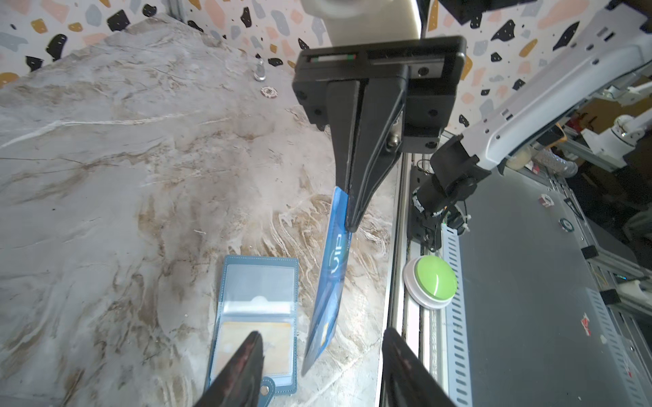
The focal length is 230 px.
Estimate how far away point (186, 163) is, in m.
0.395
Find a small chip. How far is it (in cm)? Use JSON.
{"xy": [268, 91], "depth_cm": 55.8}
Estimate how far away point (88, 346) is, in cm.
24.7
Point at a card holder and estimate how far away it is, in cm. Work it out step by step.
Location: (260, 281)
Opposite edges: (213, 329), (296, 333)
Size in pixels = sqrt((296 - 213)^2 + (333 - 329)^2) = 83 px
True size: about 10.5 cm
Depth = focal length * true size / size in pixels = 230 * 10.5 / 83 = 29.1 cm
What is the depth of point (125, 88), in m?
0.439
